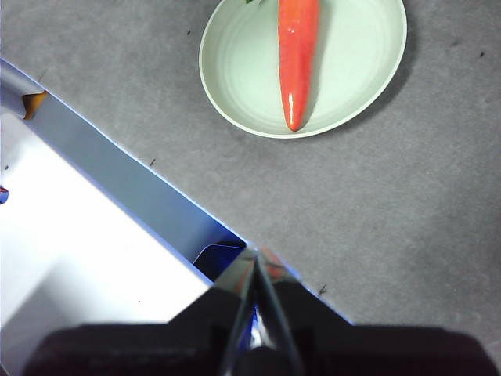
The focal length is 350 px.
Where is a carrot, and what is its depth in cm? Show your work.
Location: (297, 54)
Opposite edges: (279, 65), (312, 65)
Span in the image = 312 - 279 = 33 px
Real span ≈ 3.2 cm
Depth = focal length × real span / span in the image = 350 × 3.2 / 33 = 33.9 cm
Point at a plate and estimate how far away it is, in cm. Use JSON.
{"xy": [353, 62], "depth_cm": 33.7}
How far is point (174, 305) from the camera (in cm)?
34.4
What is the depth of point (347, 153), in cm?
32.2
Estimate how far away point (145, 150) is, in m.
0.39
